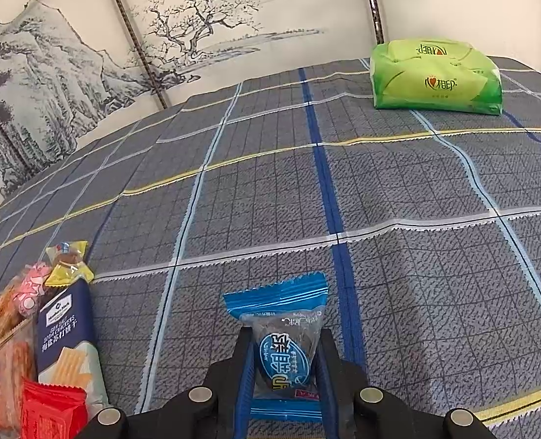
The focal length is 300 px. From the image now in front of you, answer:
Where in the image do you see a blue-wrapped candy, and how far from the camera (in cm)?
[283,348], 10.3 cm

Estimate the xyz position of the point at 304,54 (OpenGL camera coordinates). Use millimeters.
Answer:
(65, 345, -558)

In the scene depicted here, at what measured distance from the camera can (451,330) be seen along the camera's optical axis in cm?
10.8

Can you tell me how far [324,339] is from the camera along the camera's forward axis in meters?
0.104

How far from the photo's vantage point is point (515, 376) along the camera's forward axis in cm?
8.2

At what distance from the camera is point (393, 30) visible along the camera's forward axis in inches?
19.52

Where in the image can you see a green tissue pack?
[435,75]

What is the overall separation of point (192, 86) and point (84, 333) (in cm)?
60.2

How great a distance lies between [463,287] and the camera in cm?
12.2

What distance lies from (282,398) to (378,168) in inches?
6.52

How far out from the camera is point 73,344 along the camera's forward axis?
14.3cm

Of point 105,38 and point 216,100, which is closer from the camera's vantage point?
point 216,100

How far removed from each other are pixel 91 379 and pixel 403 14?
712mm

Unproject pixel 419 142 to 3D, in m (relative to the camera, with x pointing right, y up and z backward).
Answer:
(0.120, 0.066, -0.220)

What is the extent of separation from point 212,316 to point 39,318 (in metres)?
0.146

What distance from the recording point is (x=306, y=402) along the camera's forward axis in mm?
99

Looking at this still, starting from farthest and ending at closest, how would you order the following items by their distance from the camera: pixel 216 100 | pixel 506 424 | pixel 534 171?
pixel 216 100 > pixel 534 171 > pixel 506 424

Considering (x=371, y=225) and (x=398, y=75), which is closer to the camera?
(x=371, y=225)

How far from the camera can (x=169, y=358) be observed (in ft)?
0.456
